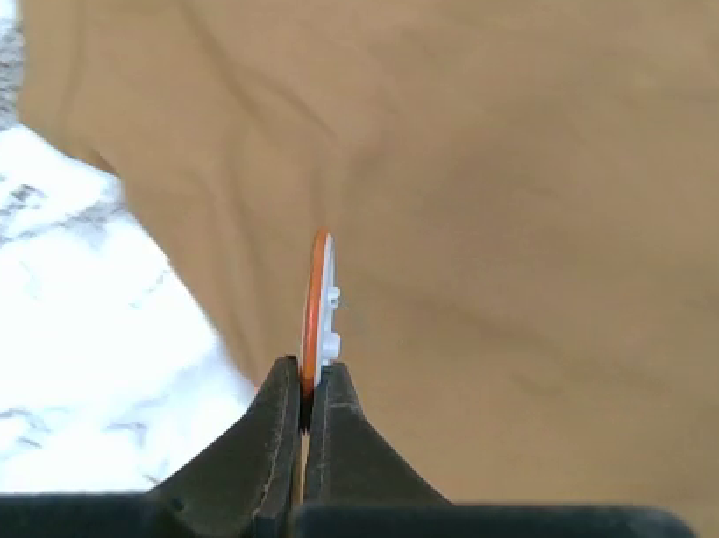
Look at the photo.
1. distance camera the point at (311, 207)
28.0 cm.
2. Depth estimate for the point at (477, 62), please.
29.2 cm.
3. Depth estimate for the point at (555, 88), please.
29.8 cm.
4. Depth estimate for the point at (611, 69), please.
30.2 cm.
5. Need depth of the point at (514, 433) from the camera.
30.4 cm.
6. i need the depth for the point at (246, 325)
27.6 cm.
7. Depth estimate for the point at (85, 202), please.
27.7 cm.
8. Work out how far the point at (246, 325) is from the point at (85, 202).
8.3 cm.
